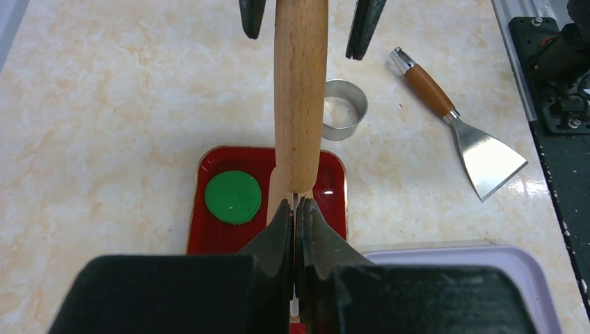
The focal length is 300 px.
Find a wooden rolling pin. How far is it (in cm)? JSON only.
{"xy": [302, 14], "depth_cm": 11.1}
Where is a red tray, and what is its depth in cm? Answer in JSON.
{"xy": [216, 236], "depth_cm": 32.9}
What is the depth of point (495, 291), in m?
0.032
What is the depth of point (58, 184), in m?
0.342
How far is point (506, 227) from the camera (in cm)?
35.5
